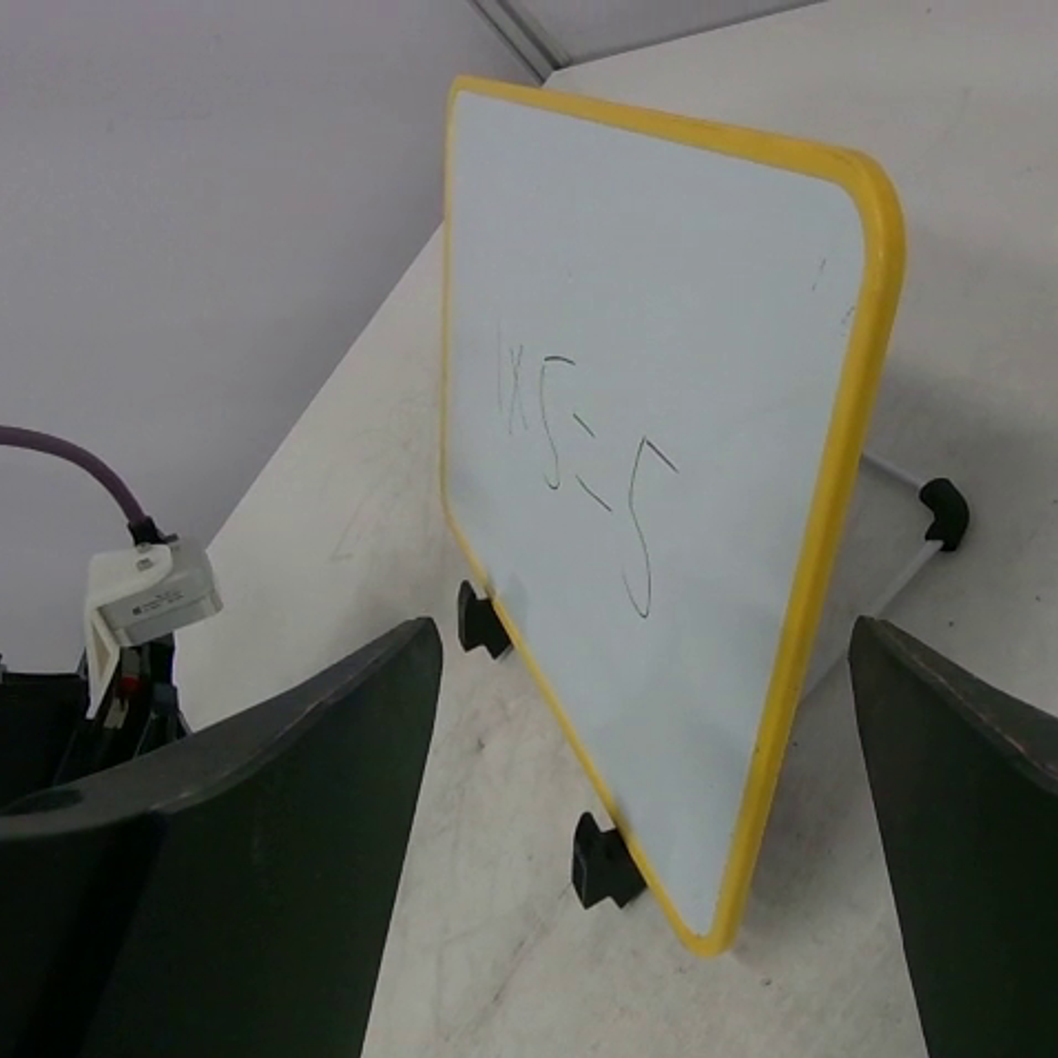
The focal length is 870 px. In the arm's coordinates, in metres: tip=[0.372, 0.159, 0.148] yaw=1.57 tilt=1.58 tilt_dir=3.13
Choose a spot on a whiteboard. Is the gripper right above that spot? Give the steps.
Whiteboard: at (647, 399)
Spot straight below the gripper: (955, 862)
Gap right in the picture ≈ -0.017 m
Gap up in the picture ≈ 0.098 m
Picture right, in the arm's axes = (cos(yaw), sin(yaw)) = (cos(1.57), sin(1.57)) = (0.001, 1.000)
Picture up, in the arm's axes = (-sin(yaw), cos(yaw)) = (-1.000, 0.001)
Move = gap right * picture right + gap up * picture up = -0.017 * (0.001, 1.000) + 0.098 * (-1.000, 0.001) = (-0.098, -0.017) m
Target = tip + move = (0.372, 0.159) + (-0.098, -0.017) = (0.274, 0.142) m
Distance to move = sqrt((-0.098)^2 + (-0.017)^2) = 0.099 m
Lined up (within 0.02 m)? 0.099 >= 0.02, so no
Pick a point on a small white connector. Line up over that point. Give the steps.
Small white connector: at (149, 594)
Spot straight below the gripper: (955, 862)
Gap right in the picture ≈ -0.255 m
Gap up in the picture ≈ 0.126 m
Picture right, in the arm's axes = (cos(yaw), sin(yaw)) = (cos(1.57), sin(1.57)) = (0.001, 1.000)
Picture up, in the arm's axes = (-sin(yaw), cos(yaw)) = (-1.000, 0.001)
Move = gap right * picture right + gap up * picture up = -0.255 * (0.001, 1.000) + 0.126 * (-1.000, 0.001) = (-0.126, -0.255) m
Target = tip + move = (0.372, 0.159) + (-0.126, -0.255) = (0.246, -0.096) m
Distance to move = sqrt((-0.126)^2 + (-0.255)^2) = 0.284 m
Already lined up (within 0.02 m)? 0.284 >= 0.02, so no
